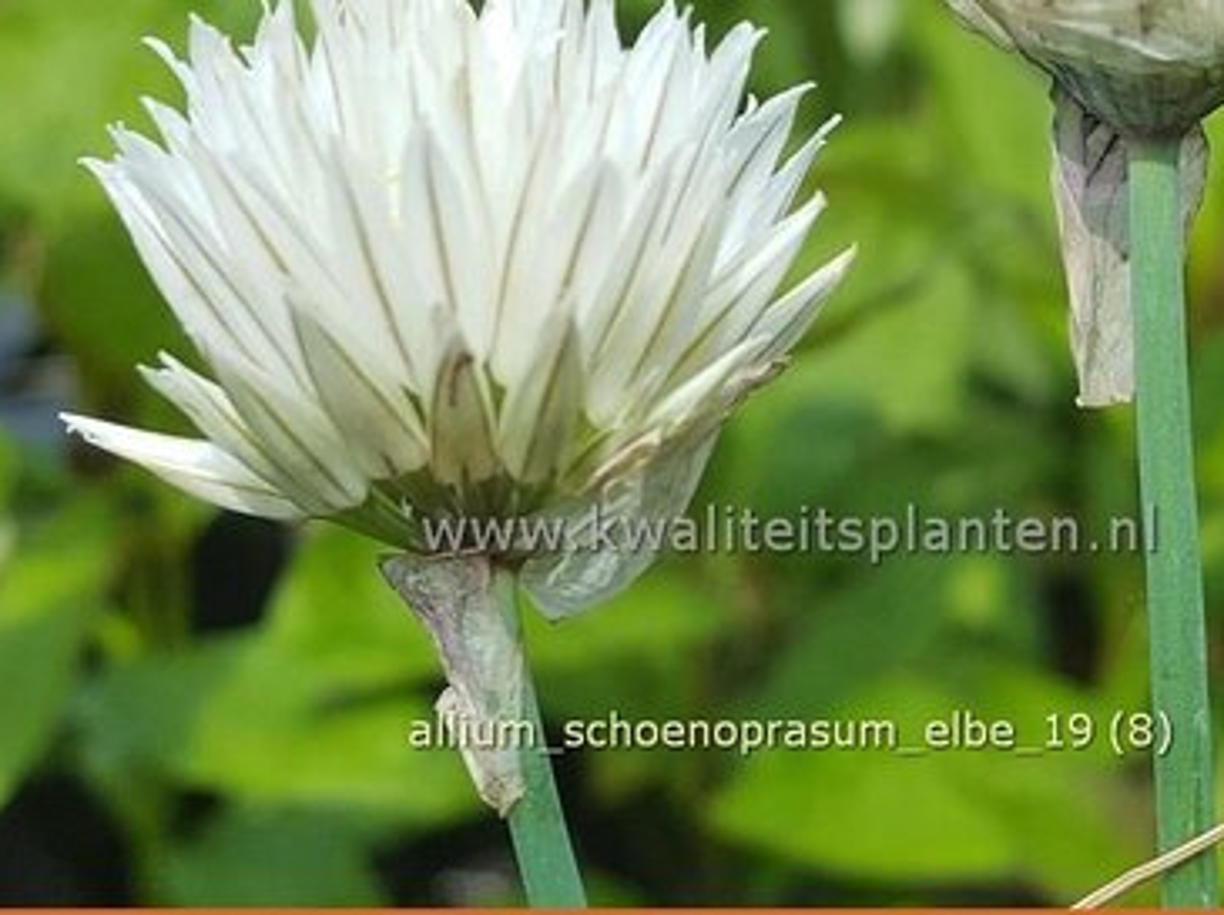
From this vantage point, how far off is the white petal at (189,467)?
About 19.7 cm.
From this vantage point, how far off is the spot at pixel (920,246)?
About 34.2 cm.
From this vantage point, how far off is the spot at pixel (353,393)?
About 19.1 cm.
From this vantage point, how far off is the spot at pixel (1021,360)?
About 36.9 cm.
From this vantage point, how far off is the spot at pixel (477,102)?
About 19.3 cm.
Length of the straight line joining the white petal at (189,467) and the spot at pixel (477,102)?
About 2.1 cm.
